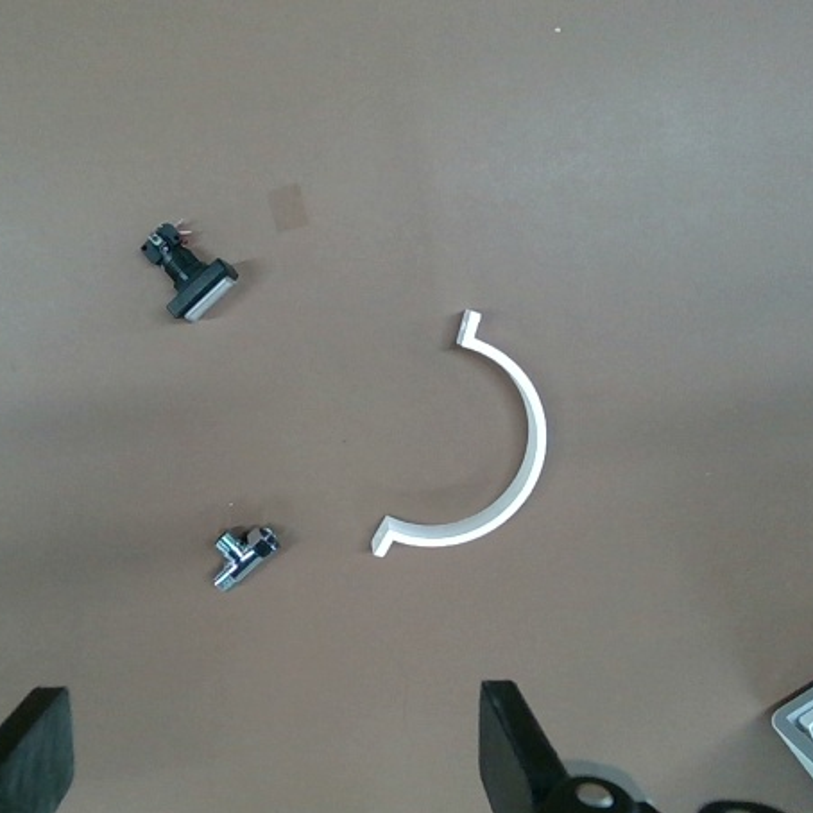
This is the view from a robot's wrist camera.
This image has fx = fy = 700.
how far is the curved strip at (394, 529) off the gripper centerline, left or right?

right by 6.4 cm

In the approach direction, what's the distance between the fingertips and the curved strip at (394, 529)?

about 36.1 cm

